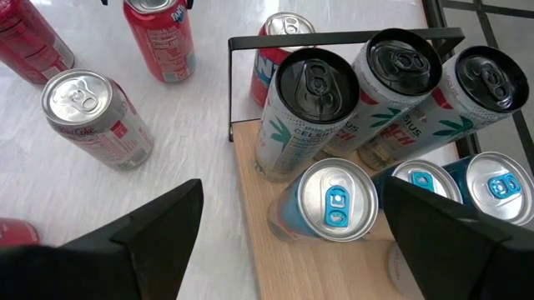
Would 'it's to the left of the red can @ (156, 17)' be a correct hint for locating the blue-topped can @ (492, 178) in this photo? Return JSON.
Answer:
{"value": "no"}
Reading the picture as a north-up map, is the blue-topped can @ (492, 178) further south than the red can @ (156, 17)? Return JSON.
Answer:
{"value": "yes"}
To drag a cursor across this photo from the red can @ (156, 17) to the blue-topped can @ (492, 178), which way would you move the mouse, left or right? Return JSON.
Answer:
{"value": "right"}
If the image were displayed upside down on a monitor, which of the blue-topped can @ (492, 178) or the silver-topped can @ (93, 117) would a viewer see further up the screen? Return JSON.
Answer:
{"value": "the blue-topped can"}
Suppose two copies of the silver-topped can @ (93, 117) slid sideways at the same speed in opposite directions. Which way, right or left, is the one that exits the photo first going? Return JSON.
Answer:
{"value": "left"}
